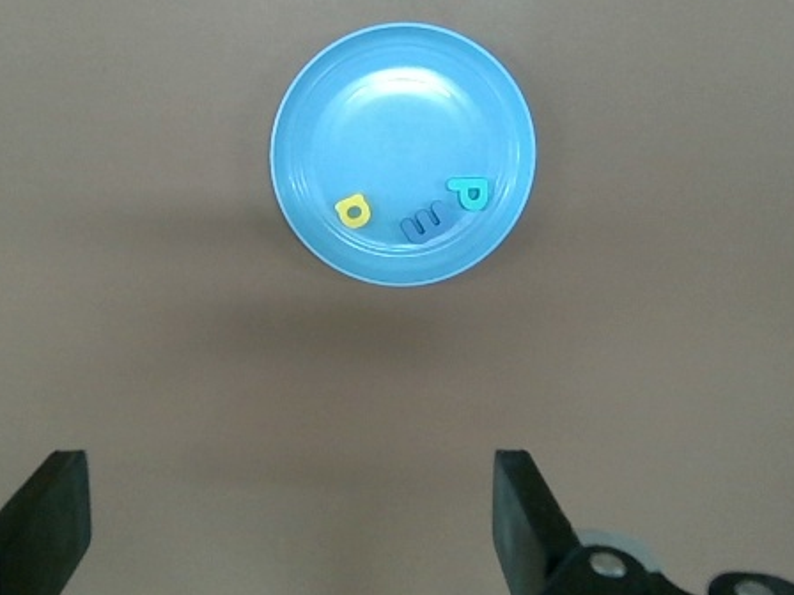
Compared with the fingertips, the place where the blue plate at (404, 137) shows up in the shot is higher.
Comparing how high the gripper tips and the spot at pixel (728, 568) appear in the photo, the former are higher.
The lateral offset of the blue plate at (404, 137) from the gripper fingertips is 6.2 centimetres to the right.
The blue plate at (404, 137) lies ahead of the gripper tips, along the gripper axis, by 37.3 centimetres.
